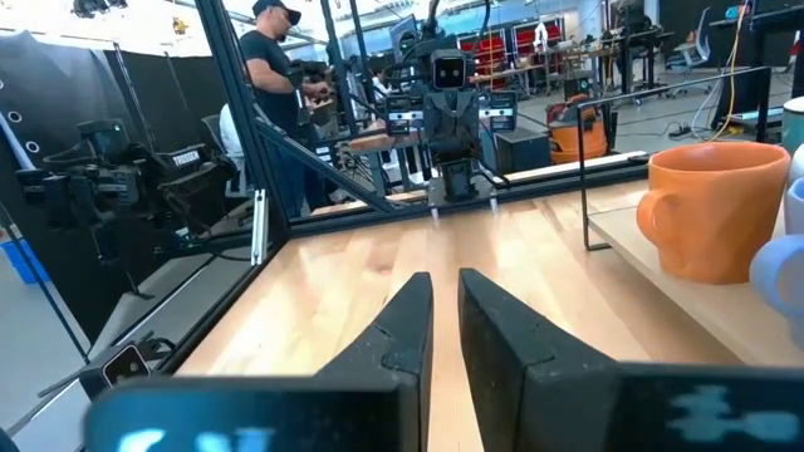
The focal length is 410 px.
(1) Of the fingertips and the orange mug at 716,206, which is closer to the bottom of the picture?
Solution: the fingertips
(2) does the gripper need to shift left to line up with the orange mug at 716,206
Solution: no
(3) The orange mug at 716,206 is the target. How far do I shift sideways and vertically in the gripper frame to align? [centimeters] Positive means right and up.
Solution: [21.7, -3.3]
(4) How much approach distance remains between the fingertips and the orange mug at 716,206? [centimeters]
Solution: 18.4
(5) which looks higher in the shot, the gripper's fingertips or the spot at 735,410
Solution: the gripper's fingertips
